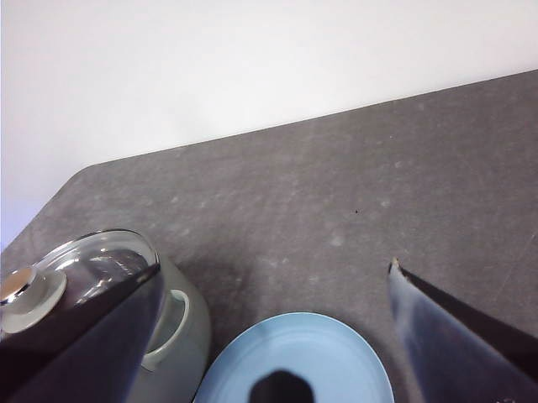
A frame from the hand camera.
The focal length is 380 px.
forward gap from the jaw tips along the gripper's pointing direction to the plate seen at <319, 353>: 20.0 centimetres
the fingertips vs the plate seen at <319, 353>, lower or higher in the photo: higher
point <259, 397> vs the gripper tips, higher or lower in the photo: lower
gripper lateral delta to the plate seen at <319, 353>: right: 4.7 centimetres
